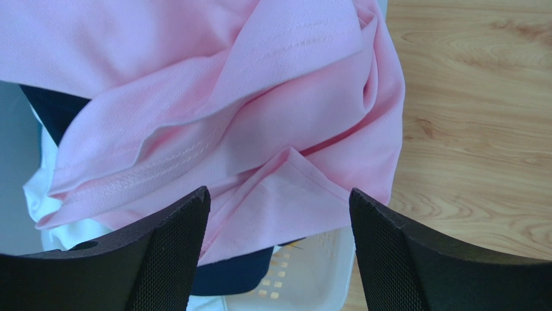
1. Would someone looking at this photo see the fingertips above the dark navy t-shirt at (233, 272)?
Yes
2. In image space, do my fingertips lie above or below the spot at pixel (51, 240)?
Above
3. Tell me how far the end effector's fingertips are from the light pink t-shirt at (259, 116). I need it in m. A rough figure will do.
Around 0.04 m
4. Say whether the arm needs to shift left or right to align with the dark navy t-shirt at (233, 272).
Left
